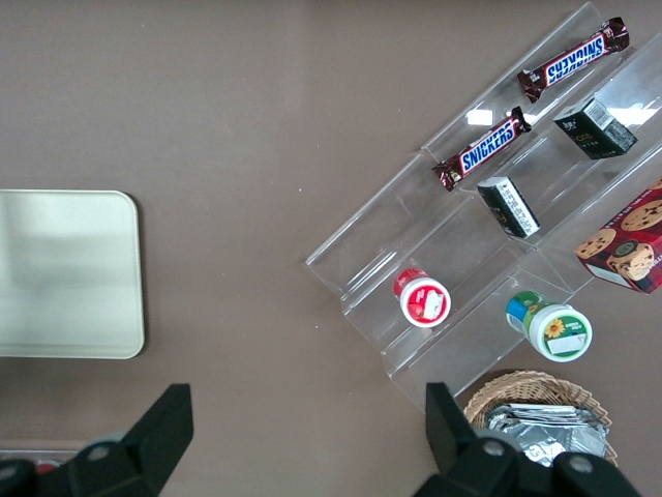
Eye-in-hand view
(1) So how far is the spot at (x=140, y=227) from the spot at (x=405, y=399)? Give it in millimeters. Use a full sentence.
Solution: The direct distance between the spot at (x=140, y=227) and the spot at (x=405, y=399) works out to 480 mm.
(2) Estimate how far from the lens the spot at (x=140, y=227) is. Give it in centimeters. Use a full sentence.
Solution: From the viewpoint of this photo, the spot at (x=140, y=227) is 61 cm away.
